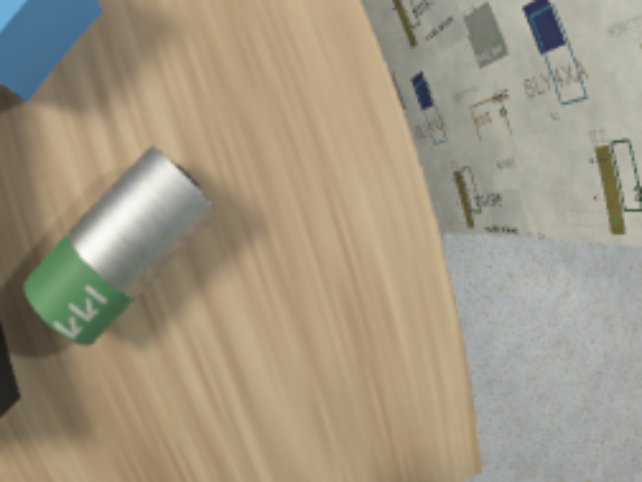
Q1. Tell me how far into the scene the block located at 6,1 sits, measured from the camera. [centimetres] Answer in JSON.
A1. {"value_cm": 8.2}

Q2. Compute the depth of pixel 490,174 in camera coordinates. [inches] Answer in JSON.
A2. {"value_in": 26.1}

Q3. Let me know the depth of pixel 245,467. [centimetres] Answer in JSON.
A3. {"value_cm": 13.4}

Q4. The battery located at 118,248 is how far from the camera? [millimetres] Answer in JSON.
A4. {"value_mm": 100}

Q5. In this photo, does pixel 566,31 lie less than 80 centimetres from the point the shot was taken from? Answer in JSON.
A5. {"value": true}

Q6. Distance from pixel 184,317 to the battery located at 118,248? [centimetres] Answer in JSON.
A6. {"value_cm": 3.7}

